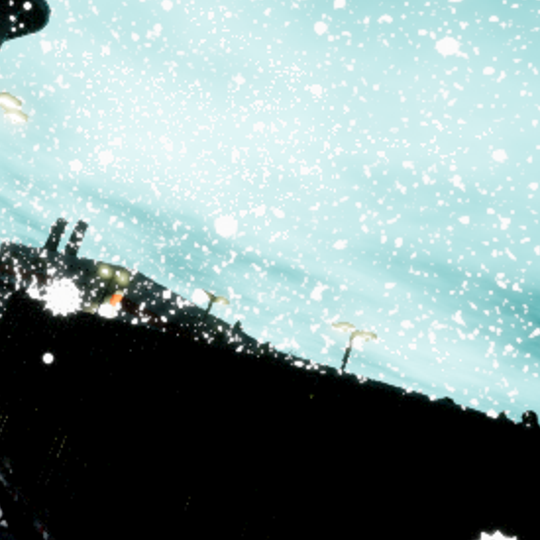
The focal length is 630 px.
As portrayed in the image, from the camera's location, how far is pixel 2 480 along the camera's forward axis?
7298mm

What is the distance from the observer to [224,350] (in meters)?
5.37

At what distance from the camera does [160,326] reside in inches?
2194

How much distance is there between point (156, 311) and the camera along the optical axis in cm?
5511
